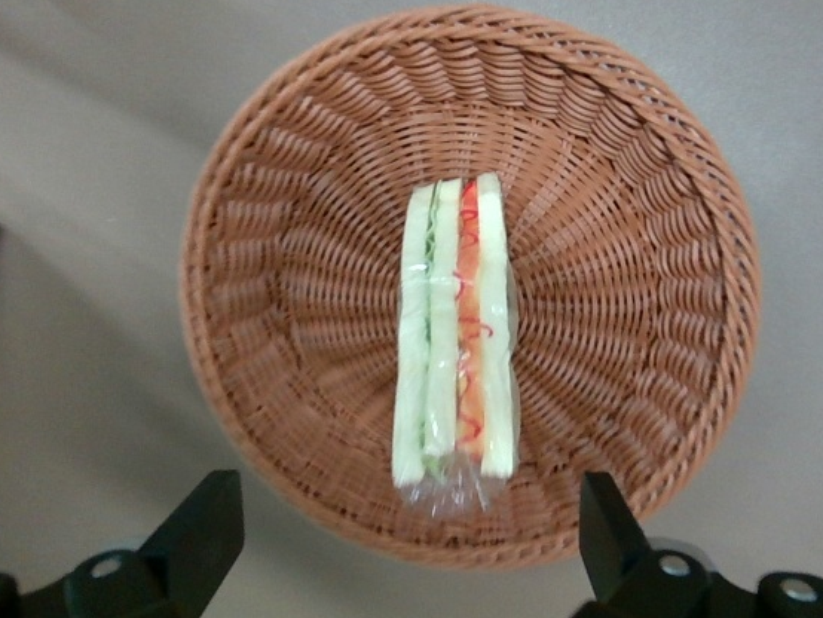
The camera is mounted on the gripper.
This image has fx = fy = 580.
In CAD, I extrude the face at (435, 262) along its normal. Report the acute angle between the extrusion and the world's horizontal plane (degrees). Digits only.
50
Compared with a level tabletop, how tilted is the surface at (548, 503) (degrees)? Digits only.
53
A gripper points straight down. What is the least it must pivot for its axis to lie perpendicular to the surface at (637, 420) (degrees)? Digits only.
55
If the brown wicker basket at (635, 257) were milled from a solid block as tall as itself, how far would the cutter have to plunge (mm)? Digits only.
43
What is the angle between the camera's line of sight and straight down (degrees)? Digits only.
20
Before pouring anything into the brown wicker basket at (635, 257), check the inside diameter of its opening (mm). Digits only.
274
